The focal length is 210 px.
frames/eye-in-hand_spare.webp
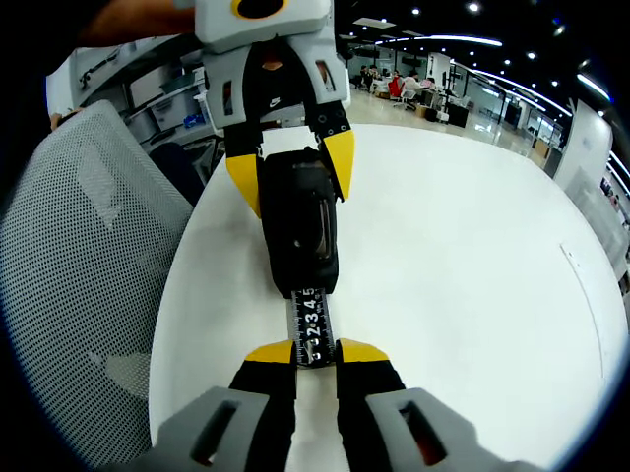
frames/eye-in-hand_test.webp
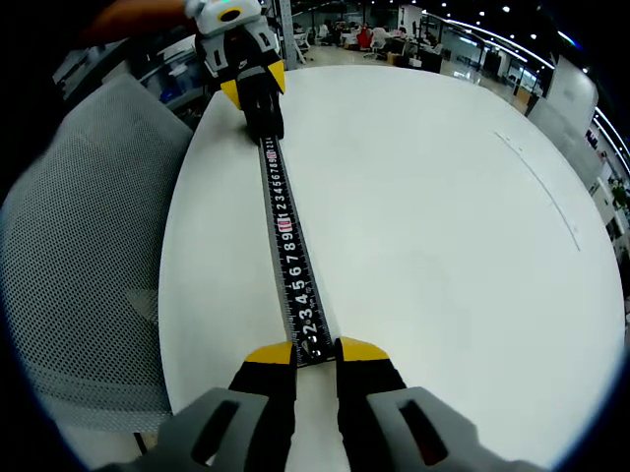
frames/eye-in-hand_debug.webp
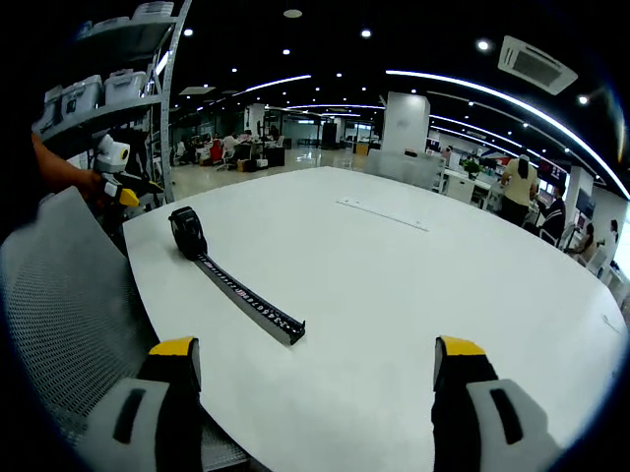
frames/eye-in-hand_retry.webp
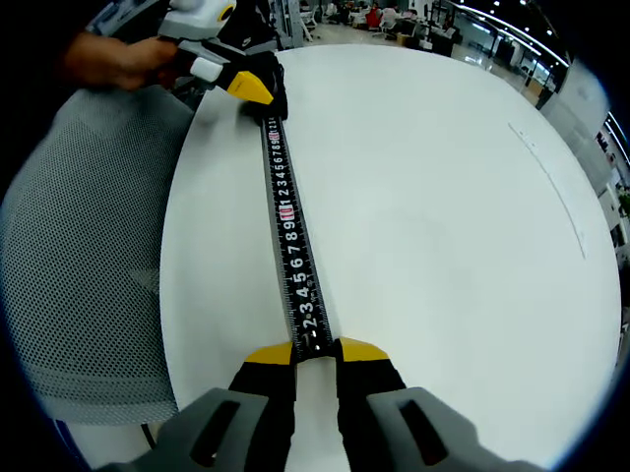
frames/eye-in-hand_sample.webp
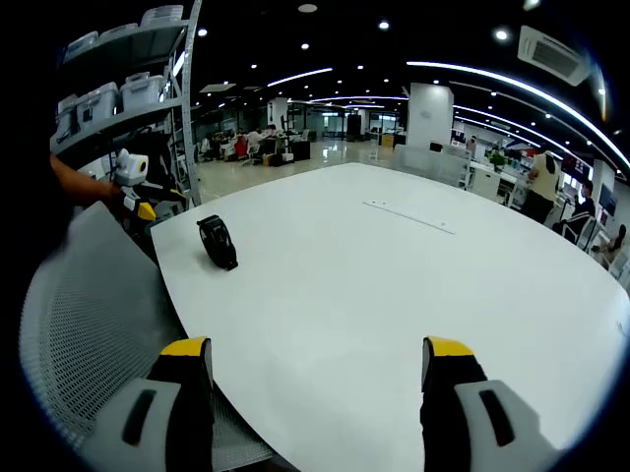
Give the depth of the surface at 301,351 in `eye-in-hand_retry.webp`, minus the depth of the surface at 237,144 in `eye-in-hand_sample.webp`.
-4.56 metres
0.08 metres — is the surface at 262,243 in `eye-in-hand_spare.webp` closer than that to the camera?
nope
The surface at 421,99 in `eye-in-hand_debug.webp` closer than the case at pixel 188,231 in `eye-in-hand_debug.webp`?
nope
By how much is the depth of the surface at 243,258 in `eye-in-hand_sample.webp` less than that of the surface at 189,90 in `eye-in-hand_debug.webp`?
3.25 metres
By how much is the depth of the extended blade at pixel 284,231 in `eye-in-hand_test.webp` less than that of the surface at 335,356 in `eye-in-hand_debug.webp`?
0.04 metres
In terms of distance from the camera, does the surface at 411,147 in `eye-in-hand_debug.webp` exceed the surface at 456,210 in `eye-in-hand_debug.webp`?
yep
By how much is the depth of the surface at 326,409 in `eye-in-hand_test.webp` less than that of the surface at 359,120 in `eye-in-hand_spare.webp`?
2.69 metres
